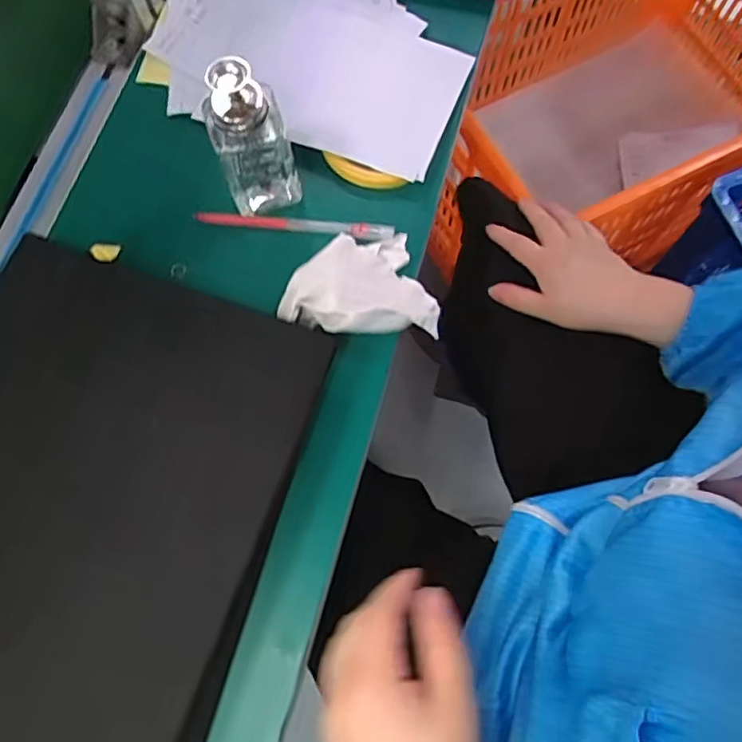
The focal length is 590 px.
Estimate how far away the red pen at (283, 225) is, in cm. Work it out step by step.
Opposite edges: (194, 215), (395, 234)
True size across the view ≈ 16.1 cm
Apparent size = √((395 - 194)² + (234 - 215)²) = 202 px
Distance = focal length · true size / apparent size = 590 · 16.1 / 202 = 47.0 cm
